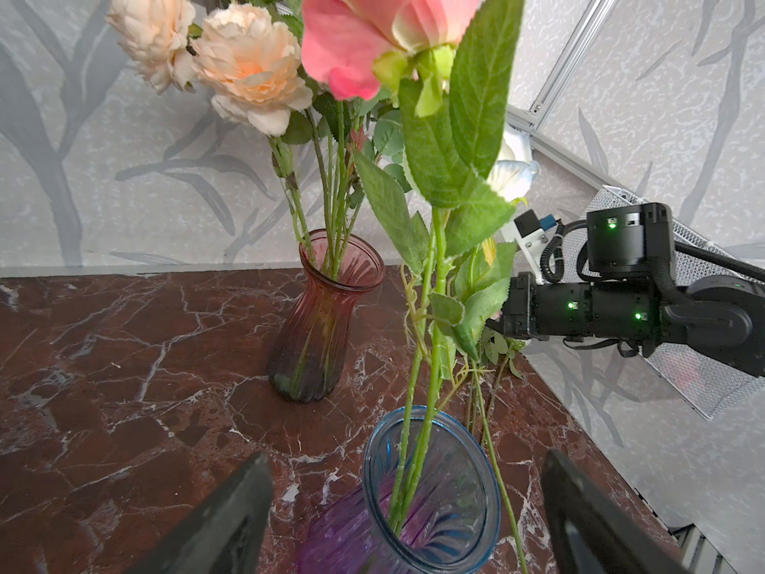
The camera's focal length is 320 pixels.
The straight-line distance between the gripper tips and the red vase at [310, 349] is 33.3 centimeters.
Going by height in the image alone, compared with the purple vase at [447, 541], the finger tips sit higher.
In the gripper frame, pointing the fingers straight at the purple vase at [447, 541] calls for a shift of 2.9 centimeters to the right and 15.9 centimeters down.
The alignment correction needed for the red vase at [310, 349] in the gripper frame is 12.0 centimeters to the left and 16.2 centimeters down.
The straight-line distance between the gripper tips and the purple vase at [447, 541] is 17.2 centimeters.
